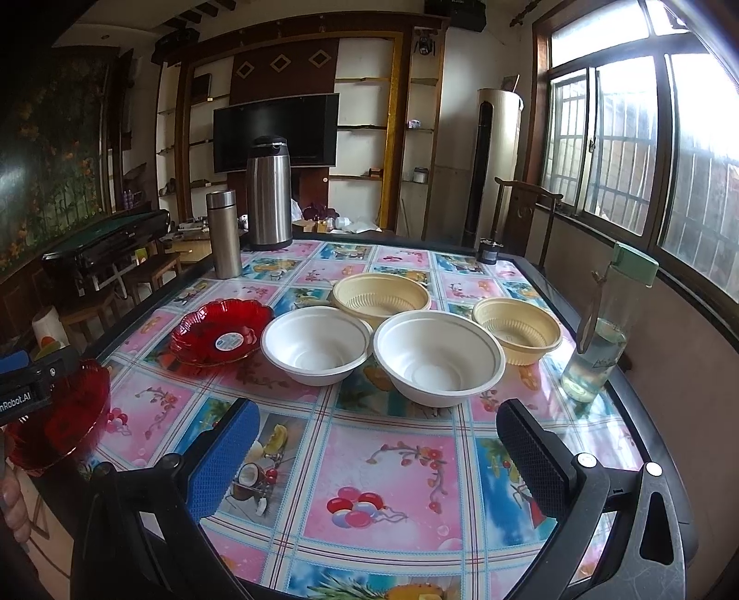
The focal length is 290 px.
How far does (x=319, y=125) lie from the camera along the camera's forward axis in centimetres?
198.9

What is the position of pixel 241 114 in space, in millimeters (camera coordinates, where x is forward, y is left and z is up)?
(1908, 1260, 1883)

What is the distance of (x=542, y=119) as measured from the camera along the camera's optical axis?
5.112 feet

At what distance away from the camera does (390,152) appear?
215.4cm

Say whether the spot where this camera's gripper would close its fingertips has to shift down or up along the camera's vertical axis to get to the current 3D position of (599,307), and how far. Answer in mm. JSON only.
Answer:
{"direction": "up", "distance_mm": 48}

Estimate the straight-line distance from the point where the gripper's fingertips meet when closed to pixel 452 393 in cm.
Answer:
14.1

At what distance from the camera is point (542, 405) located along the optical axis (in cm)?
30.2

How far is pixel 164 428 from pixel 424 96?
2641 mm

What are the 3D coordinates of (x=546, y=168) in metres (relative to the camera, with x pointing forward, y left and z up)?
(1.771, -1.366, 1.212)

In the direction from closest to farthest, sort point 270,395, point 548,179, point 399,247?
point 270,395
point 399,247
point 548,179

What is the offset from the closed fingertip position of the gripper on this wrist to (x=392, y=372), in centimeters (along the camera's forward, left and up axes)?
(14.0, -1.4, -1.6)

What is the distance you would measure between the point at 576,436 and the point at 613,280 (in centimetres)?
18.6

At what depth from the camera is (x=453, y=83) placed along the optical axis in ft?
5.711

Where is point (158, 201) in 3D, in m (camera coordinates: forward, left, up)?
(2.338, 2.510, 1.337)

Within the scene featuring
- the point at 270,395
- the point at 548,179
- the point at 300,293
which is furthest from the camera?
the point at 548,179

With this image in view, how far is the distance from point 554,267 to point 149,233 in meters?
2.718

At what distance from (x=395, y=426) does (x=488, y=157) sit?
2167 millimetres

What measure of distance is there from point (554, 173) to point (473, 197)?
2.514 feet

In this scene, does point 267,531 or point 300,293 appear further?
point 300,293

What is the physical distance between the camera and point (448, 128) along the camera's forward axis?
78.25 inches

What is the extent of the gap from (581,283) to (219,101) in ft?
11.181

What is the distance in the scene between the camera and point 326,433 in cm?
26.1

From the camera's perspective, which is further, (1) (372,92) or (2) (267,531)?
(1) (372,92)

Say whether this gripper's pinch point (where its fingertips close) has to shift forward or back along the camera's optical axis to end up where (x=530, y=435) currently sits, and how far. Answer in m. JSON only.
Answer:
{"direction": "back", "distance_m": 0.053}

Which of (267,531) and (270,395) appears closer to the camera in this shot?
(267,531)

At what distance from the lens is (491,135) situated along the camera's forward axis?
167.8 cm

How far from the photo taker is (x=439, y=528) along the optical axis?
18.1 cm
